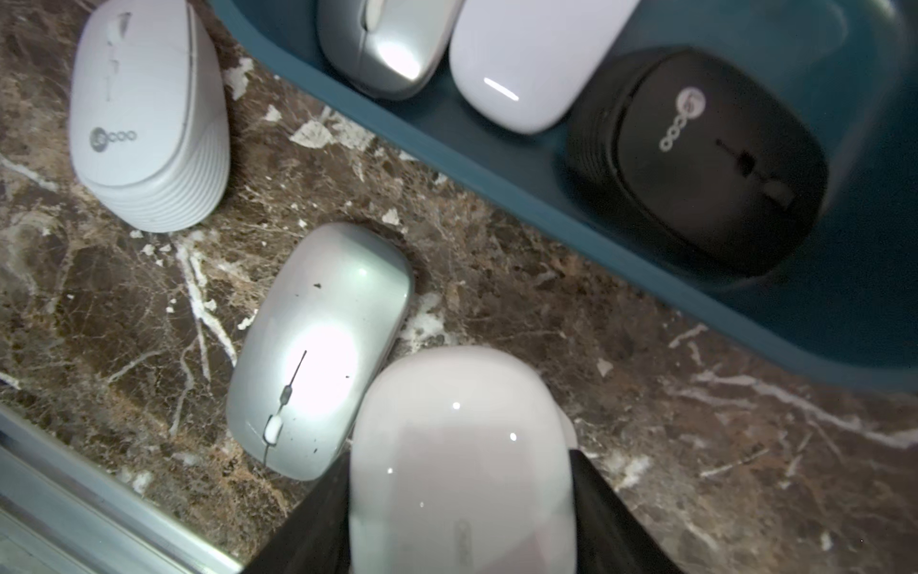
| more distant: the silver mouse at [330, 317] or the black mouse at [683, 138] | the silver mouse |
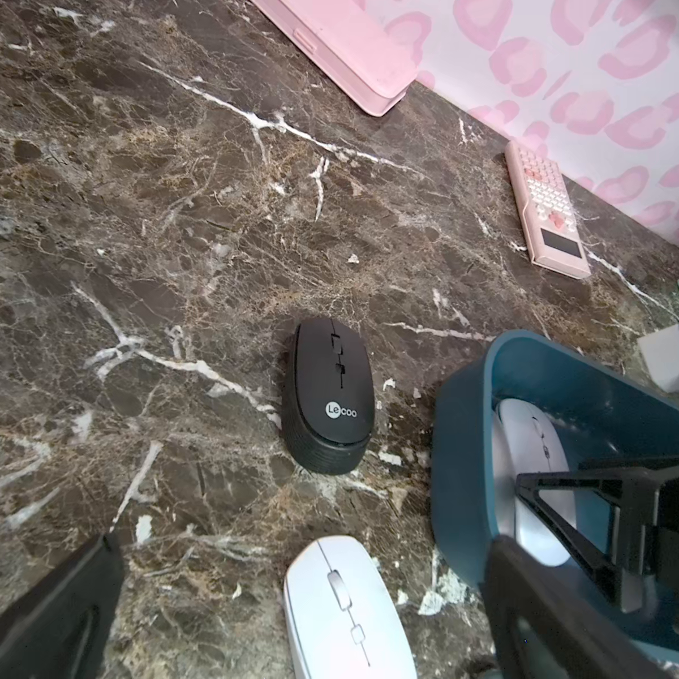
| more distant: the black mouse or the dark teal storage box | the dark teal storage box |
